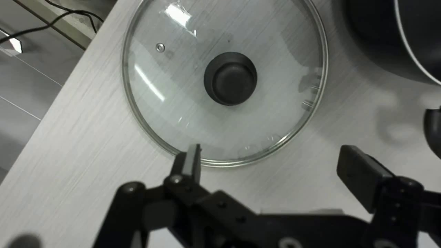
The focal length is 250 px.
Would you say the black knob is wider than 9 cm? no
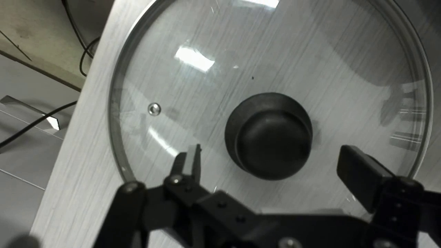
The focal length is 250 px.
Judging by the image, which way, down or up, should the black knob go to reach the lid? up
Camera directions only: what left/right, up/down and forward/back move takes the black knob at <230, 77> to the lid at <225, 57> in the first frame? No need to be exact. 0 cm to the left, 2 cm up, 1 cm forward
